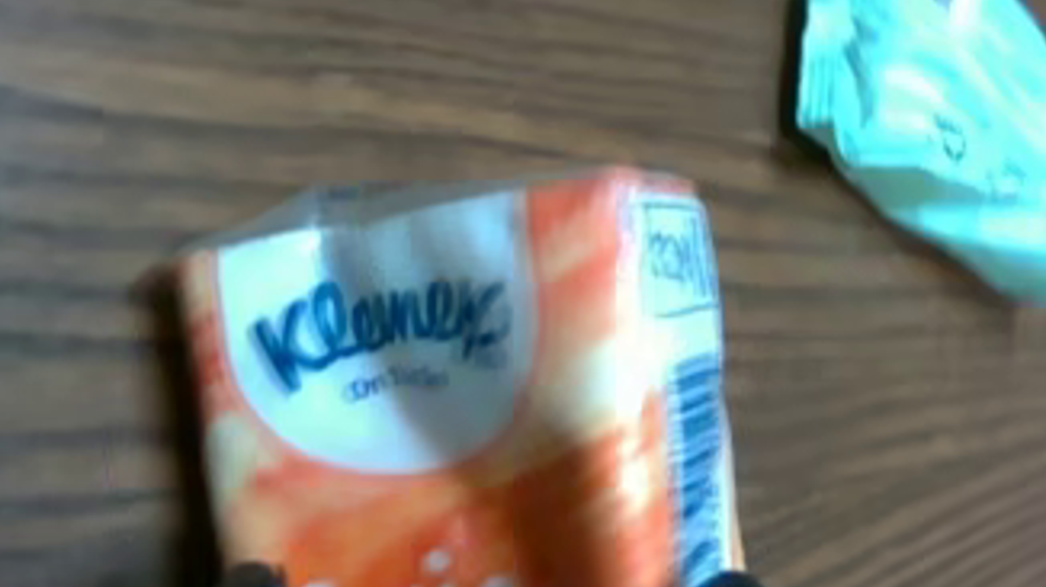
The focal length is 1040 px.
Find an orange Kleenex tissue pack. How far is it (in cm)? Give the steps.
Location: (460, 335)
Edges: (220, 524), (729, 487)
Apparent size = sqrt((729 - 220)**2 + (524 - 487)**2) = 510 px
Physical size ~ 4.8 cm
Depth = focal length * physical size / apparent size = 1040 * 4.8 / 510 = 9.8 cm
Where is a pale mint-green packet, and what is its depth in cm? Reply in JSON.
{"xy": [973, 133], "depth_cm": 21.4}
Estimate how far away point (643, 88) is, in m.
0.185
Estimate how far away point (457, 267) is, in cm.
9.5
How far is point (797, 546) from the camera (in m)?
0.193
